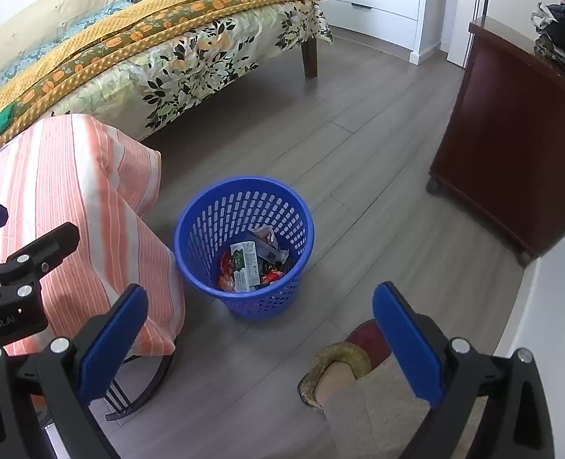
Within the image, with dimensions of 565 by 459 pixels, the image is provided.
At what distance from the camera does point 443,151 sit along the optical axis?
685 mm

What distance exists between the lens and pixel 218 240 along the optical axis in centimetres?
64.1

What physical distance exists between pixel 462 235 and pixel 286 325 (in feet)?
1.979

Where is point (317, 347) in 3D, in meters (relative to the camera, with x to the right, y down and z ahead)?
(0.088, 0.283, 0.608)

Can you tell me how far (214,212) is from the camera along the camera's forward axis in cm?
57.9

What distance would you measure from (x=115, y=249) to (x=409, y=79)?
61.17 inches

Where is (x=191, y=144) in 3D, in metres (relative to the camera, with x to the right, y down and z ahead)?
(-0.356, -0.336, 1.000)

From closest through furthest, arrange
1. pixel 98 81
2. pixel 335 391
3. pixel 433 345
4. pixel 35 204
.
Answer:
pixel 433 345
pixel 35 204
pixel 335 391
pixel 98 81

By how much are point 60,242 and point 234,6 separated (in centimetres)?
95.0

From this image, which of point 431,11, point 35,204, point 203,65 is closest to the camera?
point 35,204

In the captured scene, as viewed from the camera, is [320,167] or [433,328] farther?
[320,167]

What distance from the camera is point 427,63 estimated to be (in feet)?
4.425

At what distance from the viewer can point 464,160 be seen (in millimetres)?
645

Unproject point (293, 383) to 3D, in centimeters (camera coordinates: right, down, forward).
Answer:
(3.3, 36.2, 56.6)

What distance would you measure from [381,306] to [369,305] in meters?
0.590

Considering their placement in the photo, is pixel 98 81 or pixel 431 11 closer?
pixel 98 81

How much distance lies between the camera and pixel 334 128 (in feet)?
3.300

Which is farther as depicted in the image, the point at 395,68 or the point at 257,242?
the point at 395,68

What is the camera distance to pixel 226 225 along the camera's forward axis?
63.5 cm

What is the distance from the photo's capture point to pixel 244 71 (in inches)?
34.16

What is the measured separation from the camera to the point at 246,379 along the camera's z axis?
1.883 feet

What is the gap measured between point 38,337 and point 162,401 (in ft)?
1.605

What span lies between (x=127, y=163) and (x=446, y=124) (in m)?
1.237
